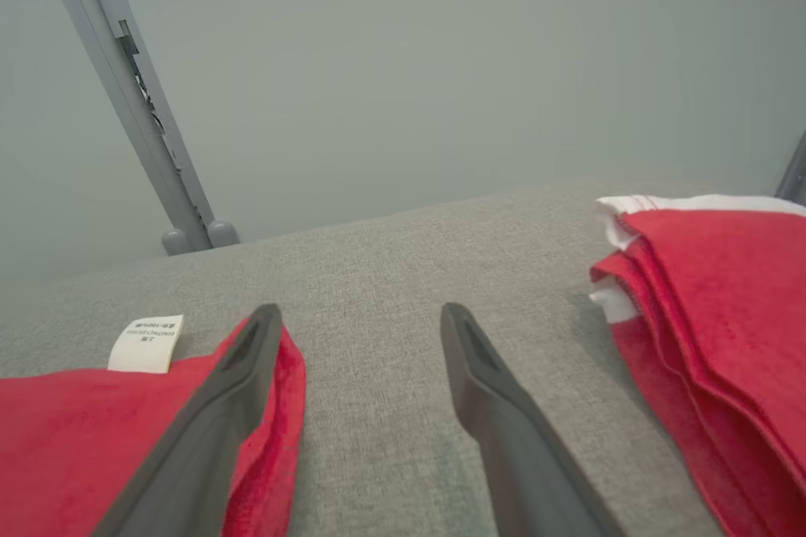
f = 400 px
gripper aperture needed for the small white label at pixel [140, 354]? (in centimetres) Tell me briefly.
The breadth of the small white label at pixel [140, 354] is about 2.7 centimetres.

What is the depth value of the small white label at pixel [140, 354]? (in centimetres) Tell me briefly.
Along the camera's viewing axis, the small white label at pixel [140, 354] is 17.1 centimetres out.

